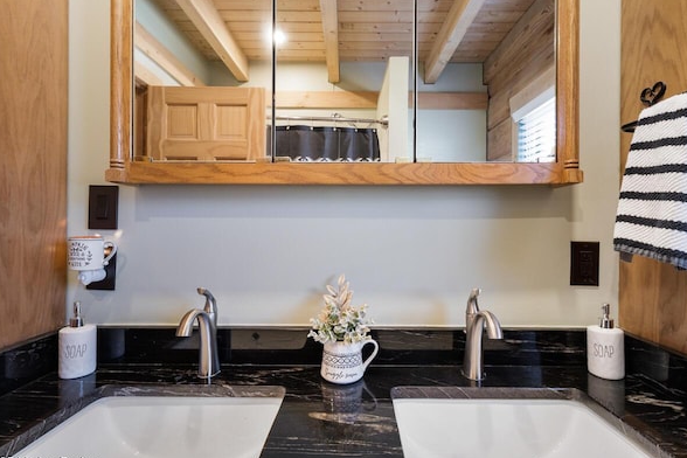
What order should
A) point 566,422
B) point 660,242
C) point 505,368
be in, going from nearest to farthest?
point 660,242, point 566,422, point 505,368

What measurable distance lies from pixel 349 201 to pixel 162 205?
50 cm

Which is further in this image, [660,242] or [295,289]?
[295,289]

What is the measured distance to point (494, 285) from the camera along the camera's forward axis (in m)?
1.06

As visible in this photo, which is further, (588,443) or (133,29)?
(133,29)

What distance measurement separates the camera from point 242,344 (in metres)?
1.04

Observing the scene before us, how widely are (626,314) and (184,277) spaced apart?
1167 millimetres

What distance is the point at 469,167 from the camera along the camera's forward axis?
0.97 meters

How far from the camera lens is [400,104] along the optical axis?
3.25 feet

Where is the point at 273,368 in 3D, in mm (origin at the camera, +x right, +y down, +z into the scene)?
(-179, 360, 1015)

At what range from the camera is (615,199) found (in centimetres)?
105

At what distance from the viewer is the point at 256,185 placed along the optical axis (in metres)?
1.05

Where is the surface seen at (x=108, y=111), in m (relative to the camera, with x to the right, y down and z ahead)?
(-0.63, -0.32, 1.07)

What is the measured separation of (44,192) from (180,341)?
0.50m

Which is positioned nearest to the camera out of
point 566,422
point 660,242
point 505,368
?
point 660,242

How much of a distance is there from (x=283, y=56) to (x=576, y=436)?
1.10m

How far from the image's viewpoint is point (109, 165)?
1054 millimetres

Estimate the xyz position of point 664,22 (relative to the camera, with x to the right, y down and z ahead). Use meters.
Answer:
(0.72, -0.46, 0.90)

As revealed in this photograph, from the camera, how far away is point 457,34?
0.98 m

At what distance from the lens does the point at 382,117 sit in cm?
99

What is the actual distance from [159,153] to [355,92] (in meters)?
0.52

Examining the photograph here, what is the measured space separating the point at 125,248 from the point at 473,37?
3.45 feet
